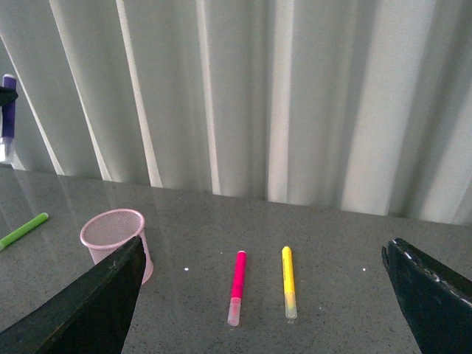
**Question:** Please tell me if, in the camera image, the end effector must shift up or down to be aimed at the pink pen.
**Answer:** That's a move down.

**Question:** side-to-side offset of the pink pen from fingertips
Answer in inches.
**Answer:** Probably 0.1 inches to the left.

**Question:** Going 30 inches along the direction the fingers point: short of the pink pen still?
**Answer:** nope

